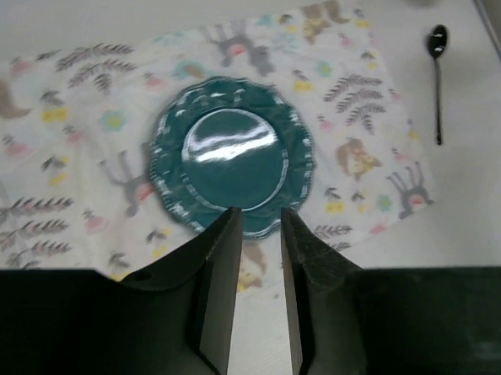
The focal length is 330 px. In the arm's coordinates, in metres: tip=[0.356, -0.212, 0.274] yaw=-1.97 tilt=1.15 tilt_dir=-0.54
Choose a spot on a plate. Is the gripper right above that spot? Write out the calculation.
Plate: at (233, 145)
Going straight down, the gripper lands at: (202, 241)
Error right in the picture ≈ 0.032 m
Error up in the picture ≈ 0.120 m
Picture right, in the arm's axes = (cos(yaw), sin(yaw)) = (cos(-1.97), sin(-1.97)) = (-0.389, -0.921)
Picture up, in the arm's axes = (-sin(yaw), cos(yaw)) = (0.921, -0.389)
Move = error right × picture right + error up × picture up = 0.032 × (-0.389, -0.921) + 0.120 × (0.921, -0.389) = (0.098, -0.076) m
Goal = tip + move = (0.356, -0.212) + (0.098, -0.076) = (0.454, -0.288) m
Length of the move = √(0.098² + (-0.076)²) = 0.124 m
Lined up (within 0.02 m)? 0.124 ≥ 0.02, so no
